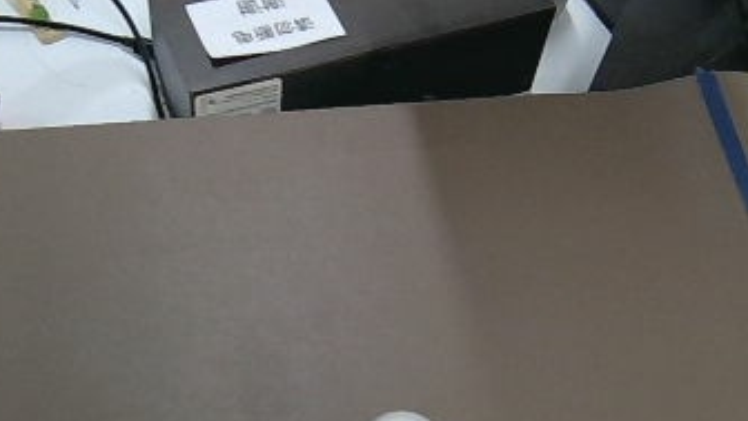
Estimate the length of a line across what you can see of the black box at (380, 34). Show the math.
Actual size ≈ 23.1 cm
Endpoints: (164, 79), (550, 0)
Size in the image = √((550 − 164)² + (79 − 0)²) = 394 px
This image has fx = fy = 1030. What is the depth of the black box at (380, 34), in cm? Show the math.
Distance from the camera = focal length × actual size ÷ size in the image = 1030 × 23.1 ÷ 394 = 60.4 cm
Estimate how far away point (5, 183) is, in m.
0.469
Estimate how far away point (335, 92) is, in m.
0.592
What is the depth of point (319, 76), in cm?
57.9
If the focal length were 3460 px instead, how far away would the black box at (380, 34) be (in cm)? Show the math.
Distance from the camera = focal length × actual size ÷ size in the image = 3460 × 23.1 ÷ 394 = 202.9 cm
